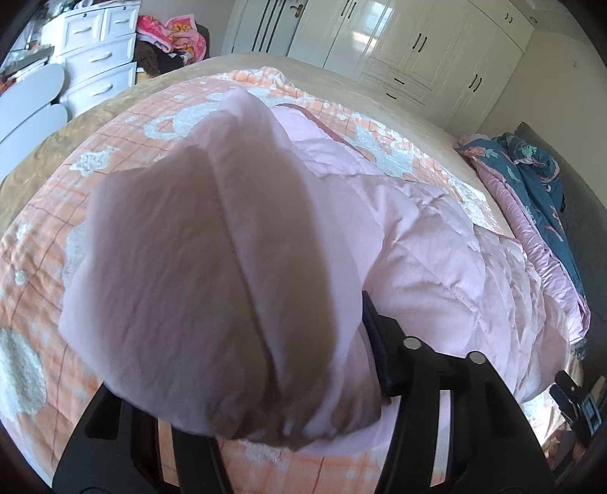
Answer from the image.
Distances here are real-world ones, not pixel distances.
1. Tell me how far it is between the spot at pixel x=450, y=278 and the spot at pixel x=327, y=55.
approx. 260.6 centimetres
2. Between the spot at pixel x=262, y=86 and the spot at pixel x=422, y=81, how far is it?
approx. 233.8 centimetres
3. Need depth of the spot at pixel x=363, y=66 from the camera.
approx. 188.2 centimetres
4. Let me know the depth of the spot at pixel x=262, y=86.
approx. 52.1 centimetres
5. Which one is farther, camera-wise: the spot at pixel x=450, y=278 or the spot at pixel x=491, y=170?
the spot at pixel x=491, y=170
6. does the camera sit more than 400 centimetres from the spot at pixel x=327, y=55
no
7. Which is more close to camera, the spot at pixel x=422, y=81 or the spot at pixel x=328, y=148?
the spot at pixel x=328, y=148
